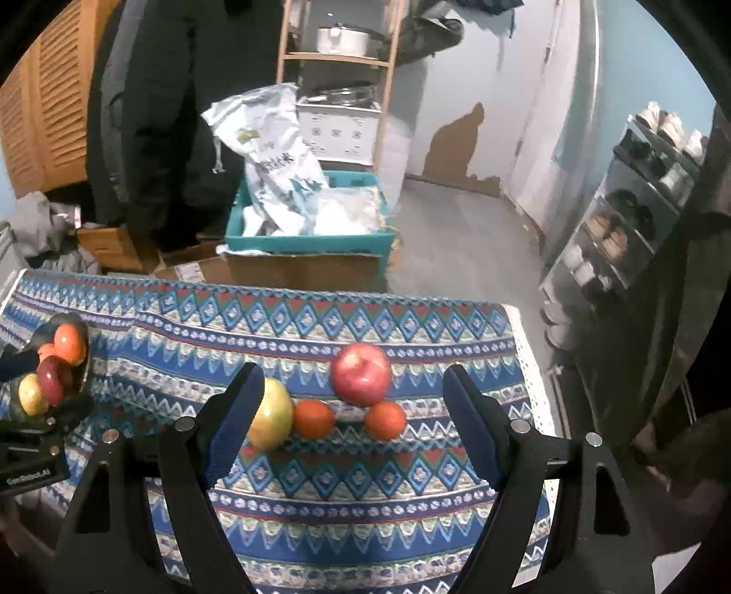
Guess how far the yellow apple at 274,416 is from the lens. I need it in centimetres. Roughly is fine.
Roughly 26 centimetres.
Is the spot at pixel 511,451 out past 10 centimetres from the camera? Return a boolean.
False
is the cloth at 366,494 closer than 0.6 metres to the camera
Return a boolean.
True
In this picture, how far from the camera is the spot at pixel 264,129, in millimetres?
Roughly 511 millimetres.
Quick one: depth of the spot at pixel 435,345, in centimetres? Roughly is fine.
Roughly 38 centimetres.
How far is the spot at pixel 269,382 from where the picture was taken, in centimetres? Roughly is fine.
Roughly 28 centimetres.
